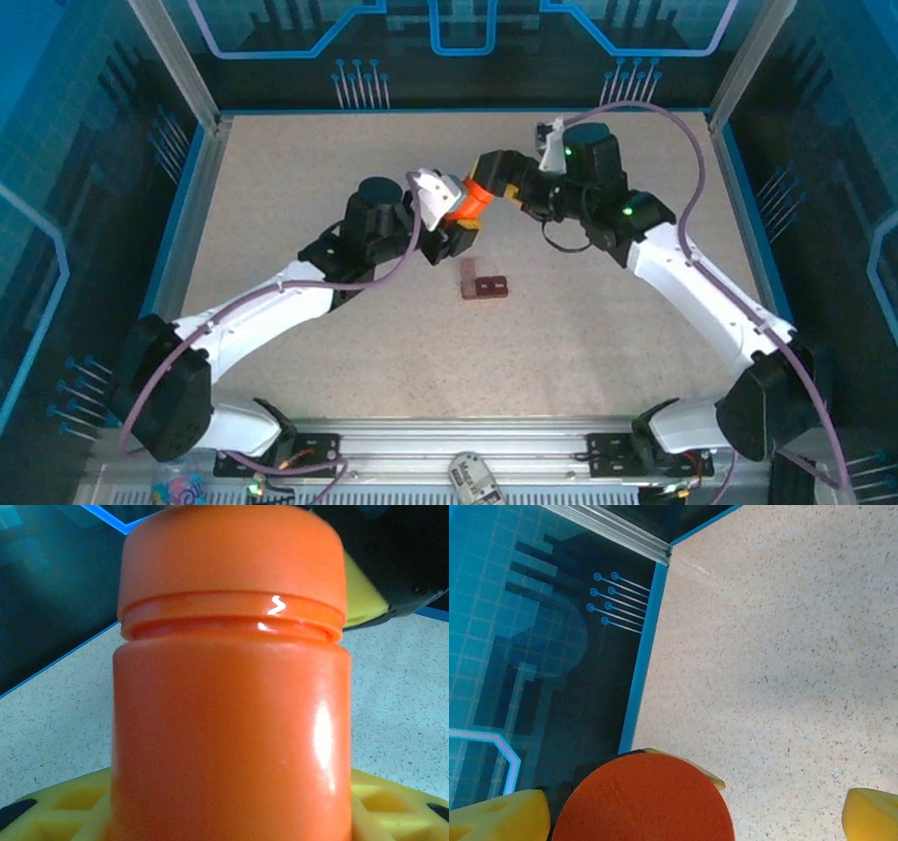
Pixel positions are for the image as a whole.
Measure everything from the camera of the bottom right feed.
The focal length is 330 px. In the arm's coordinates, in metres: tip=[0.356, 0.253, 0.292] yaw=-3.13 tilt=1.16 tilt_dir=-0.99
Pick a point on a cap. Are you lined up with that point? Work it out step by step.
Cap: at (642, 819)
Where the gripper would land if lowered straight down: (694, 806)
Offset right in the image ≈ -0.010 m
Offset up in the image ≈ -0.004 m
Image right, in the arm's axes = (cos(yaw), sin(yaw)) = (cos(-3.13), sin(-3.13)) = (-1.000, -0.012)
Image up, in the arm's axes = (-sin(yaw), cos(yaw)) = (0.012, -1.000)
Move = offset right × image right + offset up × image up = -0.010 × (-1.000, -0.012) + (-0.004) × (0.012, -1.000) = (0.010, 0.004) m
New position = tip + move = (0.356, 0.253) + (0.010, 0.004) = (0.366, 0.257) m
Distance to move = √(0.010² + 0.004²) = 0.011 m
Lined up (within 0.02 m)? 0.011 < 0.02, so yes
